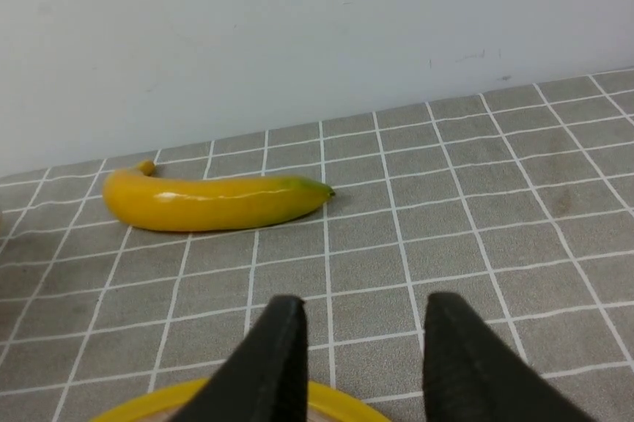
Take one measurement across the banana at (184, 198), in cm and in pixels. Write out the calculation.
True span ≈ 15.5 cm
Endpoints: (103, 190), (310, 212)
Span in the image = sqrt((310 - 103)^2 + (212 - 190)^2) = 208 px
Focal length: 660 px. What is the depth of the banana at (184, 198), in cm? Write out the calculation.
Distance from the camera = focal length * true span / span in the image = 660 * 15.5 / 208 = 49.2 cm
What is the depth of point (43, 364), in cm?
37.7
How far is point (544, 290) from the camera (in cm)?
36.9
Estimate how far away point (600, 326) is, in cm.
34.0
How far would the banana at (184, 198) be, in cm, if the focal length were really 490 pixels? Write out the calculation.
Distance from the camera = focal length * true span / span in the image = 490 * 15.5 / 208 = 36.5 cm
